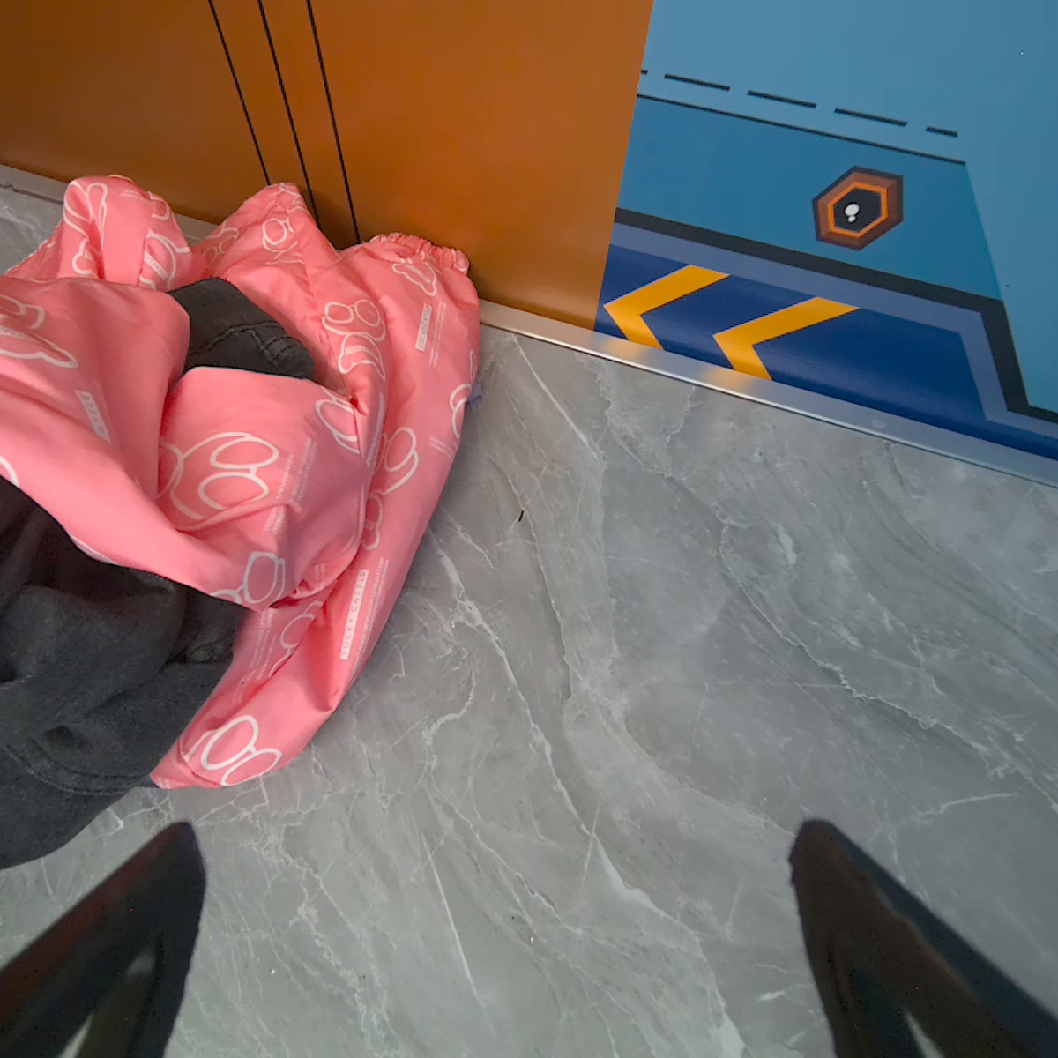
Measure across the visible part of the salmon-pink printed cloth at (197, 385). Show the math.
Real size ≈ 28.4 cm
Endpoints: (61, 223), (389, 613)
Size in the image = √((389 - 61)² + (613 - 223)²) = 510 px
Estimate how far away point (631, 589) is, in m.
0.346
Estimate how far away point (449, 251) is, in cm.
45.2
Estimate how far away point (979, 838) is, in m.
0.286
